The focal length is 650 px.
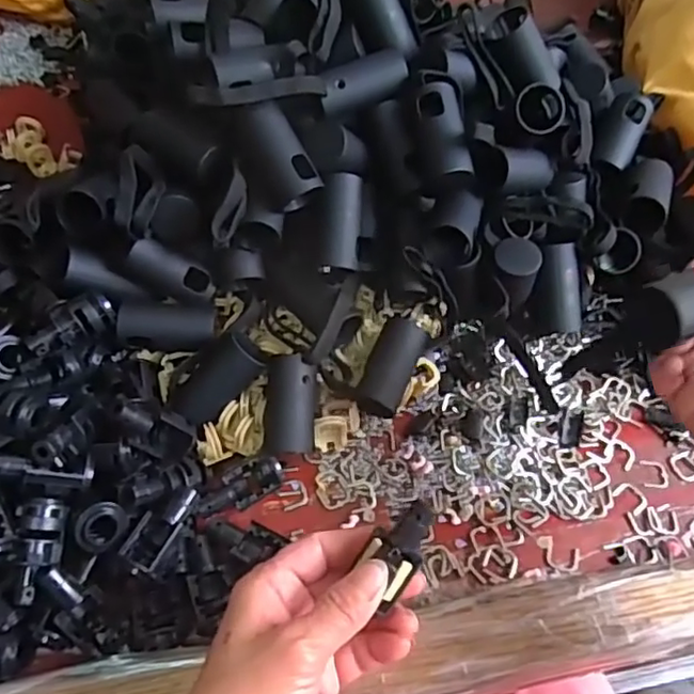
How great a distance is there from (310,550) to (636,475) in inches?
9.67

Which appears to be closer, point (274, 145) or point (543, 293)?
point (274, 145)

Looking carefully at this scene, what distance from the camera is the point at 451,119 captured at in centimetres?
40.2

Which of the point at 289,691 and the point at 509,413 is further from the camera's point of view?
the point at 509,413

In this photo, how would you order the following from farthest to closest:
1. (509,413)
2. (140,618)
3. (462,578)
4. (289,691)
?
1. (509,413)
2. (462,578)
3. (140,618)
4. (289,691)

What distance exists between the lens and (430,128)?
40.3cm

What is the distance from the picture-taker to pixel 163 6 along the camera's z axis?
1.425 ft

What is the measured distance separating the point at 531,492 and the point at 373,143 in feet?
0.820

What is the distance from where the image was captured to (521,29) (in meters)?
0.434

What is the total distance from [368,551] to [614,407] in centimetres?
24.9

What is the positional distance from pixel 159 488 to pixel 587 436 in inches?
10.99

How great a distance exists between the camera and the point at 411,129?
41.3 cm

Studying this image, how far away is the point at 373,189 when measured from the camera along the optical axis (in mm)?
443

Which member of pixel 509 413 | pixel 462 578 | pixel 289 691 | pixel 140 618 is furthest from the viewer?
pixel 509 413

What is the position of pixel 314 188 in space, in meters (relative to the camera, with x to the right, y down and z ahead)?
(-0.020, -0.096, 0.395)

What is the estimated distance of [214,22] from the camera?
0.412 m

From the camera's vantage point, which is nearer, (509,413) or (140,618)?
(140,618)

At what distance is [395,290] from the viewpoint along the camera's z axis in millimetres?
429

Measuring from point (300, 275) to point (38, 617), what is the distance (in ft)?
0.802

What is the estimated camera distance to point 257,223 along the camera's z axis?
0.408 m

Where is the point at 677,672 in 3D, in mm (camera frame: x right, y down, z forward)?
(438, 431, 865)

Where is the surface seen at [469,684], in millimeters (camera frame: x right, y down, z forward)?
(64, 176, 340)

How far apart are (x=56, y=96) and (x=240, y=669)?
572 mm
